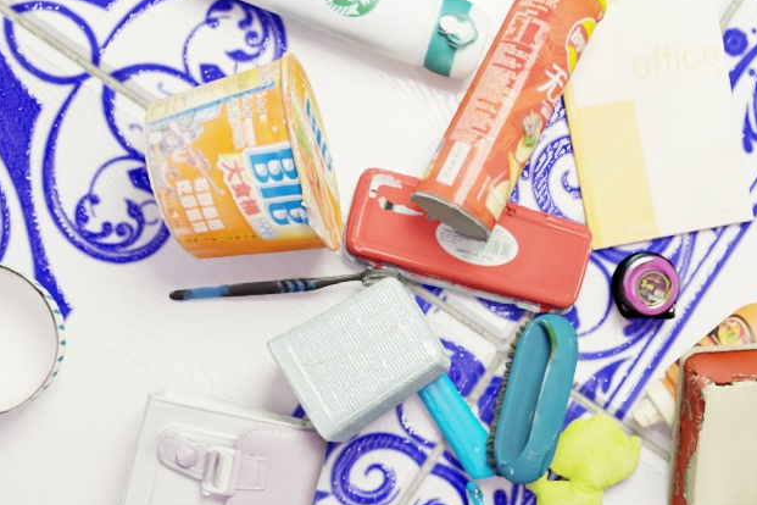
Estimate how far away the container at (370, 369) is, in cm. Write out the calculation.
Opposite edges: (295, 397), (426, 323)
True size across the line of sight ≈ 11.9 cm
Size in pixels = √((426 - 295)² + (397 - 323)²) = 150 px
Focal length ≈ 1120 px
Depth = focal length × true size / size in pixels = 1120 × 11.9 / 150 = 88.9 cm
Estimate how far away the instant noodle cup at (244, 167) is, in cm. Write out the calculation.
Opposite edges: (284, 55), (334, 250)
True size across the line of sight ≈ 15.2 cm
Size in pixels = √((334 - 284)² + (250 - 55)²) = 201 px
Depth = focal length × true size / size in pixels = 1120 × 15.2 / 201 = 84.7 cm
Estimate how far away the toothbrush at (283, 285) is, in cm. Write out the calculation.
Opposite edges: (169, 298), (396, 274)
True size across the line of sight ≈ 18.4 cm
Size in pixels = √((396 - 169)² + (298 - 274)²) = 228 px
Depth = focal length × true size / size in pixels = 1120 × 18.4 / 228 = 90.4 cm
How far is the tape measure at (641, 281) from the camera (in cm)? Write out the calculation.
Opposite edges: (611, 285), (680, 285)
True size across the line of sight ≈ 5.9 cm
Size in pixels = 680 - 611 = 69 px
Depth = focal length × true size / size in pixels = 1120 × 5.9 / 69 = 95.8 cm
